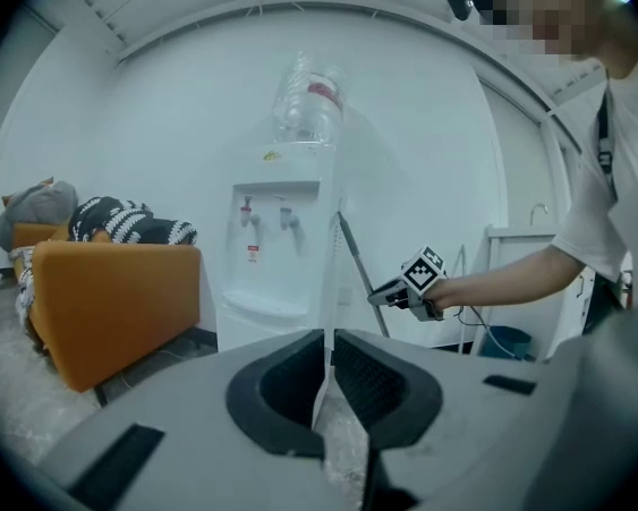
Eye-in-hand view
Need depth of the surface at 447,103 from the camera. Measure in mm. Tell me briefly.
Roughly 680mm.

Give me the depth of the surface at 362,101. Measure in mm. Tell me briefly.
Depth: 705mm.

does the surface at 364,86 exceed 400mm in distance from the camera
Yes or no?
Yes

